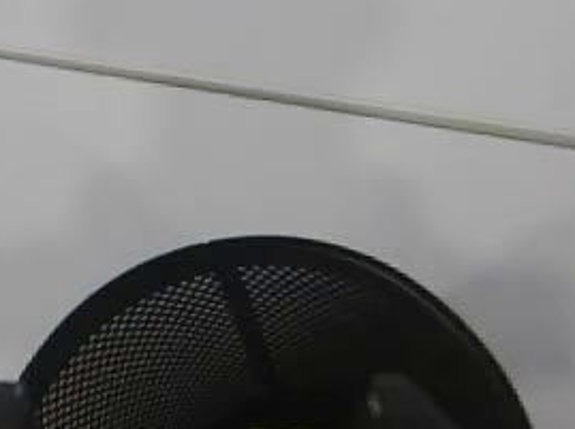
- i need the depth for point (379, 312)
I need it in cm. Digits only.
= 17.8
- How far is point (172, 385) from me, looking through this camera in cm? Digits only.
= 20.8
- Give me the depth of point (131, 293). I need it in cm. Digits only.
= 17.1
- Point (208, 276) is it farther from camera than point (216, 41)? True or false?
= false
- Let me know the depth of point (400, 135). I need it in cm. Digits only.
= 28.9
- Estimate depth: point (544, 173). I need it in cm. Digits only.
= 27.9
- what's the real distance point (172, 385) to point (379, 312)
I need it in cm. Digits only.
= 5.2
